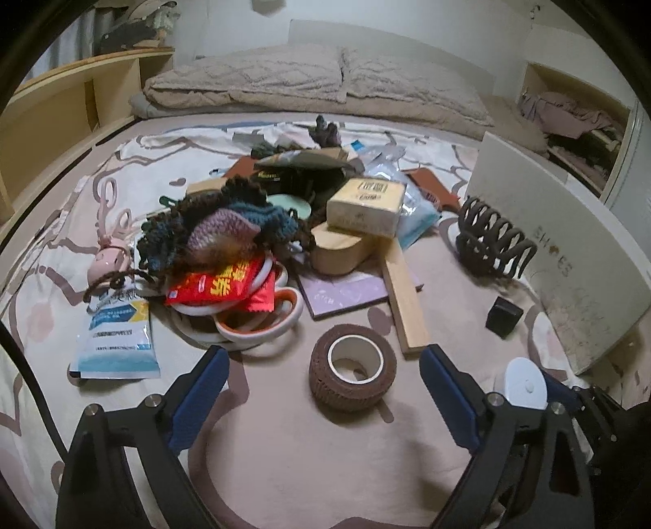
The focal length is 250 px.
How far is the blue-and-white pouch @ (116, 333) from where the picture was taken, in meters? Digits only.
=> 0.116
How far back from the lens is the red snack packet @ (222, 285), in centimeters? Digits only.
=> 13.6
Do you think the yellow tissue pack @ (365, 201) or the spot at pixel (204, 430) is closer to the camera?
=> spot at pixel (204, 430)
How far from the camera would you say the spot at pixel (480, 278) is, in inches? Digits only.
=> 8.1
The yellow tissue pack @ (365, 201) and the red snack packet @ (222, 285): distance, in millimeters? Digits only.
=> 113
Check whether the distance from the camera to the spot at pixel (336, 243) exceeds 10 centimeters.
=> yep
